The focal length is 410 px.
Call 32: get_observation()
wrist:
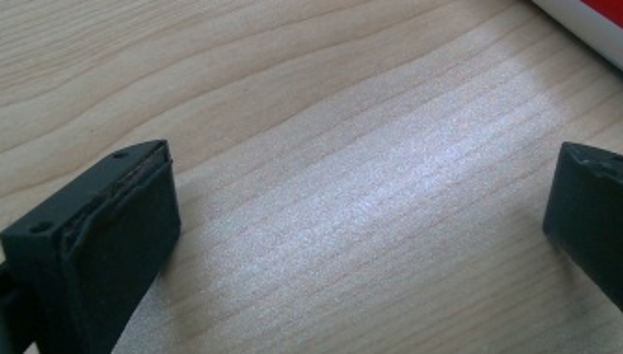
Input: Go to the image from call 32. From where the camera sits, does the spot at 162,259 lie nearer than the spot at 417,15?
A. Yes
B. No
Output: A. Yes
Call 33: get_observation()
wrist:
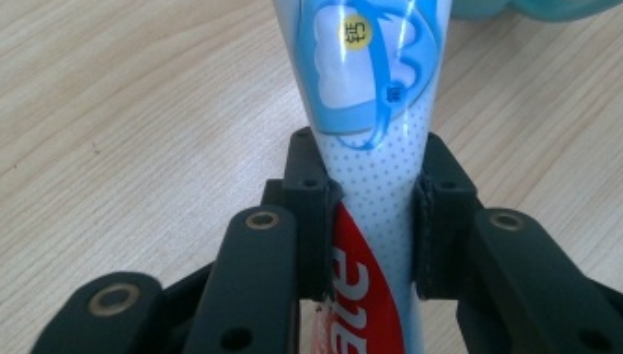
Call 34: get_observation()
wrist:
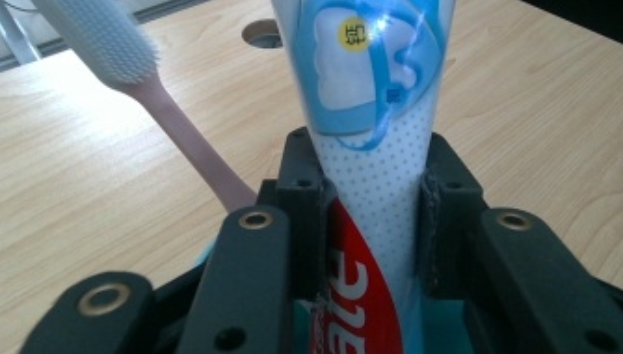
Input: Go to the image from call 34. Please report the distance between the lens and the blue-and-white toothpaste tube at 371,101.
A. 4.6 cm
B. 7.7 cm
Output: B. 7.7 cm
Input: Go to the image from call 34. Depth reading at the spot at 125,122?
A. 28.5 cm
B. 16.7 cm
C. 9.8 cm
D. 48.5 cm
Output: A. 28.5 cm
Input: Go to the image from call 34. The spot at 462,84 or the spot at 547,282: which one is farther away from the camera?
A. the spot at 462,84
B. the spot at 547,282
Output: A. the spot at 462,84
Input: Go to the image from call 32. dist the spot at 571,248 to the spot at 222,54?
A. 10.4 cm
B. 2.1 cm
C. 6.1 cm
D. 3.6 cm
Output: A. 10.4 cm
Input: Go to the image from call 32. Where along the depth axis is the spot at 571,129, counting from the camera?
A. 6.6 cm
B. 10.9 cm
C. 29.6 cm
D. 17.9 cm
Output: B. 10.9 cm
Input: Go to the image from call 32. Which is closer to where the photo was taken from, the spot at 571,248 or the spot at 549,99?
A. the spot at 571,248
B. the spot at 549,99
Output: A. the spot at 571,248
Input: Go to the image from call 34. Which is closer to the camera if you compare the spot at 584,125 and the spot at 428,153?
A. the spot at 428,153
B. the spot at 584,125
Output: A. the spot at 428,153
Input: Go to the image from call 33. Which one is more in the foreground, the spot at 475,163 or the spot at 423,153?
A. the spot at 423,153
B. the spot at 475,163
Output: A. the spot at 423,153
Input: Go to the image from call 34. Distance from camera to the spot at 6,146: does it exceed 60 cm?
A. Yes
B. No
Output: B. No
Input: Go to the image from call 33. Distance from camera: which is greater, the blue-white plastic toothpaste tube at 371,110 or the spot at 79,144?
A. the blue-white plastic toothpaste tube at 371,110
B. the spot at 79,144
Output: B. the spot at 79,144
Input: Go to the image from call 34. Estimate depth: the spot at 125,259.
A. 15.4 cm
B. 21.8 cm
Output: B. 21.8 cm
